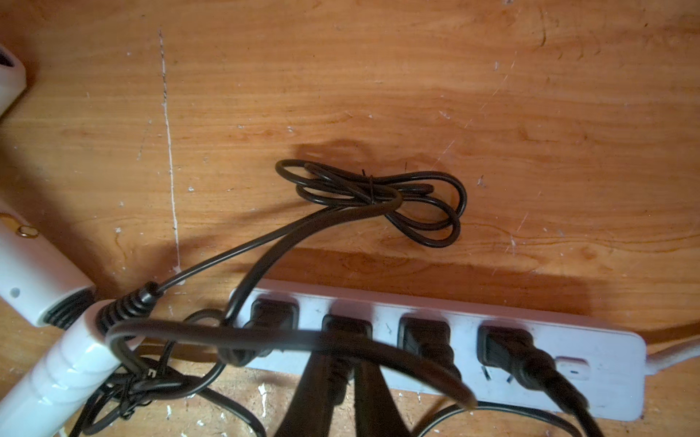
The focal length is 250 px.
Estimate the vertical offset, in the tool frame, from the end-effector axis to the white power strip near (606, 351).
down by 3.1 cm
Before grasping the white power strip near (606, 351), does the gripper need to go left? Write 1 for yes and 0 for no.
0
